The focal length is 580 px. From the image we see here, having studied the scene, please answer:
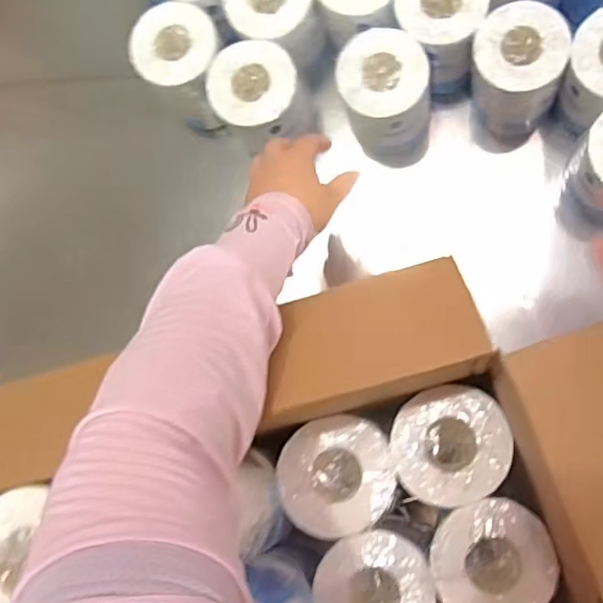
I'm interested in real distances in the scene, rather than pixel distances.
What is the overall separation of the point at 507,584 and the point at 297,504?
17.9cm

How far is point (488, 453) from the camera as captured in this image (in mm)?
445

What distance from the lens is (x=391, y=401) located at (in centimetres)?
48.0

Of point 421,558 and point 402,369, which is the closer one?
point 402,369

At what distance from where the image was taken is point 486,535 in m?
0.434

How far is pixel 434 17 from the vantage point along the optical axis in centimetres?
63.8

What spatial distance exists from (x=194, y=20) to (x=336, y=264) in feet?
1.041

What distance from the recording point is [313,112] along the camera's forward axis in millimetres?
747

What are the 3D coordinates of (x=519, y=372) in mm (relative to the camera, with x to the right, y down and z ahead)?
(146, 48, 366)

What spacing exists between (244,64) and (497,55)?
0.275 m

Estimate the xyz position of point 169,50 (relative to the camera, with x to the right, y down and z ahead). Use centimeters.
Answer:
(-13.9, -28.0, 71.0)

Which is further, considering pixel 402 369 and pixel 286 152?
pixel 286 152

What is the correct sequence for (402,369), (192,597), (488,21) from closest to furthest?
(192,597)
(402,369)
(488,21)

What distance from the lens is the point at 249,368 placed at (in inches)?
14.89

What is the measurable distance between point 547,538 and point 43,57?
1244 mm

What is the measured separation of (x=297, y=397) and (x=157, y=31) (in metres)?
0.509

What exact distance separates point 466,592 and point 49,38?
124.4 centimetres

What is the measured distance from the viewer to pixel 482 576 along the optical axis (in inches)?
16.93

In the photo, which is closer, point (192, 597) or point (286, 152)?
point (192, 597)

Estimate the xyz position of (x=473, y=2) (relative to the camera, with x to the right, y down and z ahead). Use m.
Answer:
(0.190, -0.318, 0.624)

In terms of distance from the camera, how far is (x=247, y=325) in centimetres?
38.7

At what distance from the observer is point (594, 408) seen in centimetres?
34.6

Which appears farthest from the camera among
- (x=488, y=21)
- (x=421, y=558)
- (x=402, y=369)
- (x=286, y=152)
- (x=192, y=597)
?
(x=488, y=21)
